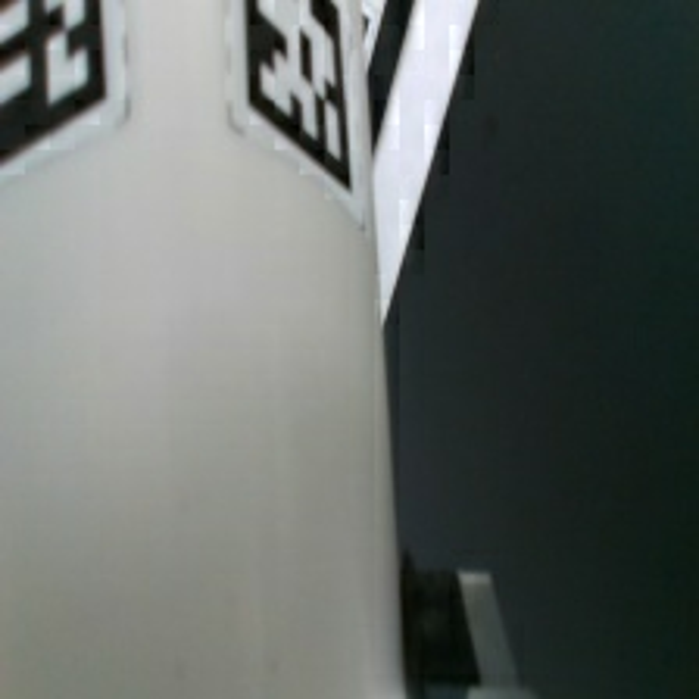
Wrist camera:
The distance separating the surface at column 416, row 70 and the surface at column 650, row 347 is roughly 145 millimetres.
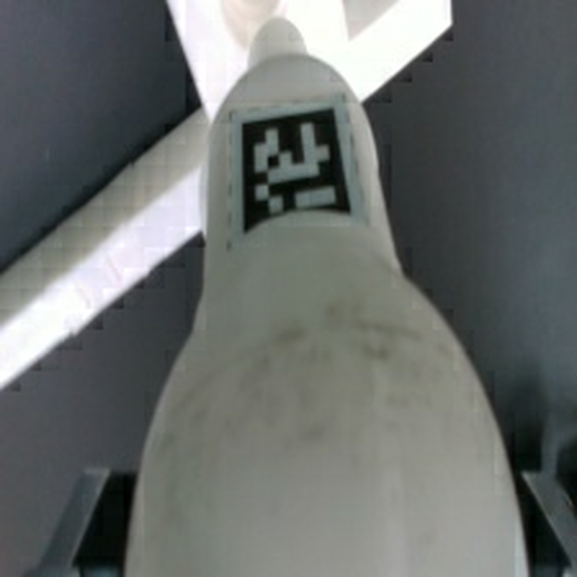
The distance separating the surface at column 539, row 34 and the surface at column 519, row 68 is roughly 15 millimetres.
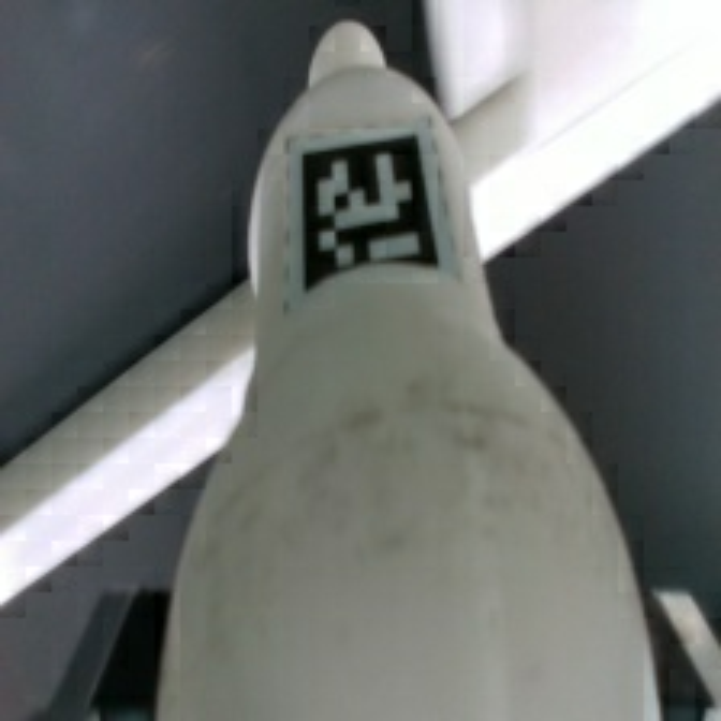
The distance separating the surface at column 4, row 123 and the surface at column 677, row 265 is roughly 291 millimetres.
